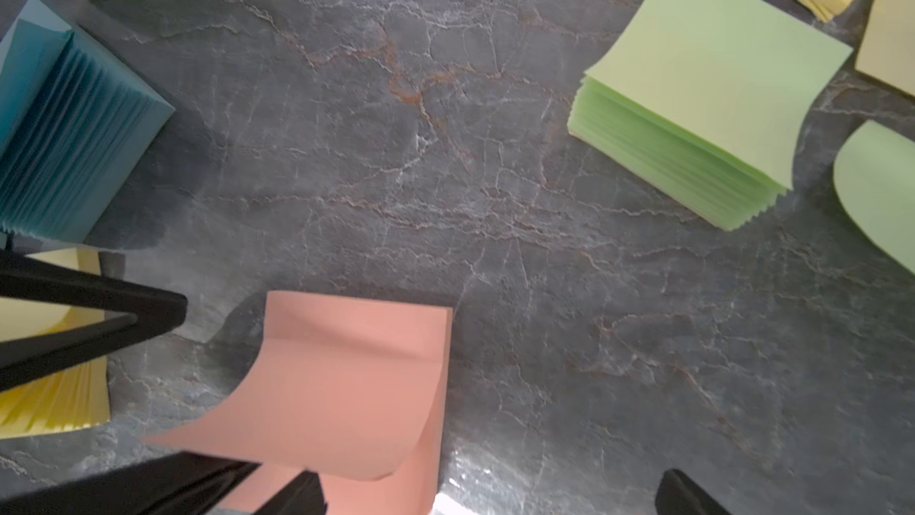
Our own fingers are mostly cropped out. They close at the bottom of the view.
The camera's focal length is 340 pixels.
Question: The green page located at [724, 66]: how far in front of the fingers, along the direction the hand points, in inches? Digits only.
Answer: 3.8

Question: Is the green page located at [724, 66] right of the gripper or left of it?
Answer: right

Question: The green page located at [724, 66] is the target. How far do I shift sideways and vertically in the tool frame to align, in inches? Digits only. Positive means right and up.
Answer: 3.6, 4.0

